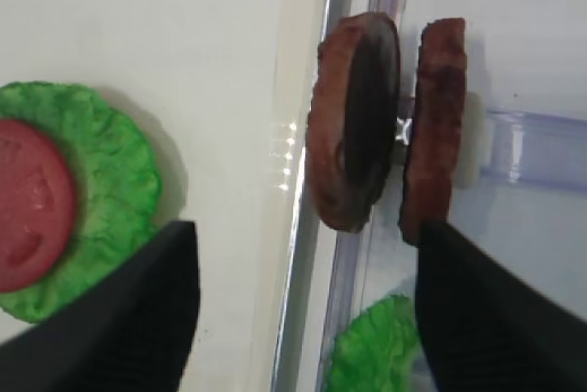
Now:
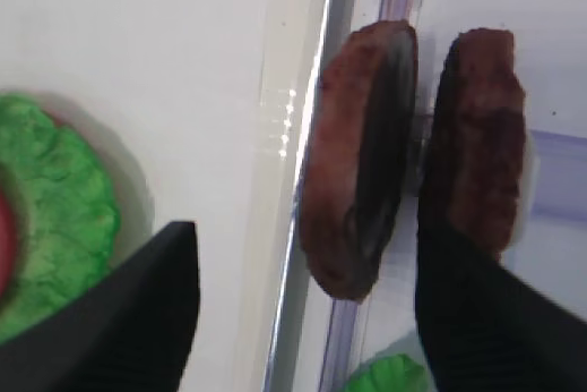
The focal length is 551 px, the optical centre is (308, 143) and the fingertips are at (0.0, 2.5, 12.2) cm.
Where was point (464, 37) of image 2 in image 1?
[429, 25]
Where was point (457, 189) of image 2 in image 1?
[418, 128]
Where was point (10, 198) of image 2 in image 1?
[73, 169]
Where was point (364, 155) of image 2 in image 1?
[349, 106]
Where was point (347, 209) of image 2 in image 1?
[337, 143]
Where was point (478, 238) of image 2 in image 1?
[435, 163]
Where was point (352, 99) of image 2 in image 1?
[339, 63]
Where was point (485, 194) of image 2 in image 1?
[437, 127]
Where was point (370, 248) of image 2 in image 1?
[362, 194]
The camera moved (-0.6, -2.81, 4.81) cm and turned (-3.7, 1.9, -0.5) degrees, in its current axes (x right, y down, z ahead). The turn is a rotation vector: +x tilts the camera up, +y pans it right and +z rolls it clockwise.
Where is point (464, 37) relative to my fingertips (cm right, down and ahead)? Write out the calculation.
Same point in image 1: (429, 25)
Lens distortion: small
Corrected for the turn = (429, 25) rotated by (3.7, -1.9, 0.5) degrees = (413, -11)
Disparity in x = 413 - 464 = -51 px
Pixels from centre = 413 - 308 = 105 px
Depth = (focal length * move right - pixels from centre * move ahead) / disparity = (551 * (-0.6) - 105 * 4.81) / (-51) = (-330.6 - 505.05) / (-51) = -835.65 / (-51) = 16.4 cm
Right of the camera = (x - centre x) * depth / focal length = (464 - 308) * 16.4 / 551 = 4.6 cm
Down from the camera = (y - centre y) * depth / focal length = (37 - 143) * 16.4 / 551 = -3.2 cm
From the fingertips = (right, down, depth) - fingertips = (4.6, -3.2, 16.4) - (0.0, 2.5, 12.2) = (4.6, -5.7, 4.2) cm
Between the fingers? no
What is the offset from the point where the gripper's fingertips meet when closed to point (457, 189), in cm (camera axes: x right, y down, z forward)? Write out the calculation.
Same point in image 1: (418, 128)
Lens distortion: small
Corrected for the turn = (418, 128) rotated by (3.7, -1.9, 0.5) degrees = (400, 93)
Disparity in y = 93 - 189 = -96 px
Pixels from centre = 93 - 143 = -50 px
Depth = (focal length * move down - pixels from centre * move ahead) / disparity = (551 * (-2.81) - (-50) * 4.81) / (-96) = (-1548.31 - (-240.5)) / (-96) = -1307.81 / (-96) = 13.6 cm
Right of the camera = (x - centre x) * depth / focal length = (457 - 308) * 13.6 / 551 = 3.7 cm
Down from the camera = (y - centre y) * depth / focal length = (189 - 143) * 13.6 / 551 = 1.1 cm
From the fingertips = (right, down, depth) - fingertips = (3.7, 1.1, 13.6) - (0.0, 2.5, 12.2) = (3.7, -1.4, 1.4) cm
Between the fingers? no
